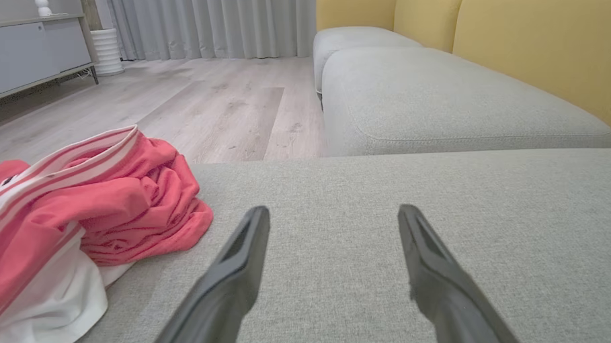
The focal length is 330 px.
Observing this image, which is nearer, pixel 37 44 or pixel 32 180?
pixel 32 180

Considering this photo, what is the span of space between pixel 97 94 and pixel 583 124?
2.72 meters

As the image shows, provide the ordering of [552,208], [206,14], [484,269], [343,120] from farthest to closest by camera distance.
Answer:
1. [206,14]
2. [343,120]
3. [552,208]
4. [484,269]

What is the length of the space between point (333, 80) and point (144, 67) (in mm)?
2772

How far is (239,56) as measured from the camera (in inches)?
143.42

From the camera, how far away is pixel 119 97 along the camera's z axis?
2.28 meters

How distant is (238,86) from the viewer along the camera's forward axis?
96.13 inches

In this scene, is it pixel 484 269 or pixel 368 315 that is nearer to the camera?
pixel 368 315

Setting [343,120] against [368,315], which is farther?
[343,120]

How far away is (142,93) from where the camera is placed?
2.37 metres

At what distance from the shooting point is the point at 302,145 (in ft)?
4.70

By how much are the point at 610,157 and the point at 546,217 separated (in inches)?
9.58

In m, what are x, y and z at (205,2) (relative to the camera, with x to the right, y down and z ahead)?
(-0.998, -1.698, 3.446)

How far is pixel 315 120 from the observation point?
1.72 meters

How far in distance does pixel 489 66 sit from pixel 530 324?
125.7 cm

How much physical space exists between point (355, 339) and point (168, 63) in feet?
12.35

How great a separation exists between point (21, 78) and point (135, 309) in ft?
7.85

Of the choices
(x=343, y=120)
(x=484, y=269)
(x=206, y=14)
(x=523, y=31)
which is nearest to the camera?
(x=484, y=269)

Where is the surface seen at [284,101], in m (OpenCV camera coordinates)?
(-0.125, -0.434, 2.074)

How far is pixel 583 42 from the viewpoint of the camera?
0.75m

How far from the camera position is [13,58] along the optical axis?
1.92 metres

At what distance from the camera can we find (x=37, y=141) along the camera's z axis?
1.62 meters

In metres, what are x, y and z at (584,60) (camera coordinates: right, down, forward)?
(0.680, -0.274, 0.747)
